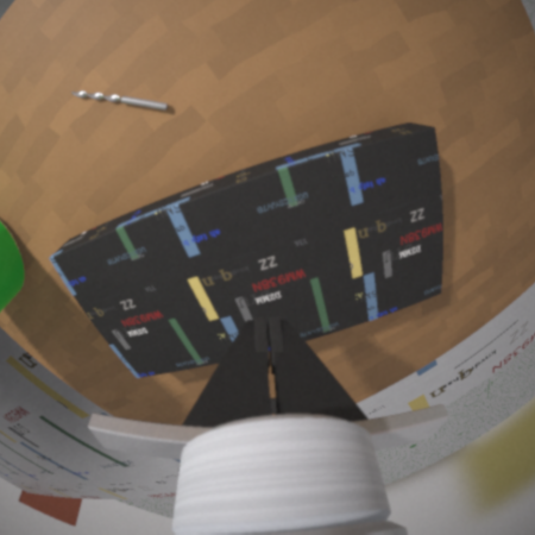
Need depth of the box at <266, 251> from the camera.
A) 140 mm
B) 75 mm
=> A
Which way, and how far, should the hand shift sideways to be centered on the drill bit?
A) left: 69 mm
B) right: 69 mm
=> A
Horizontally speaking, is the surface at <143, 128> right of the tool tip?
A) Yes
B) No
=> B
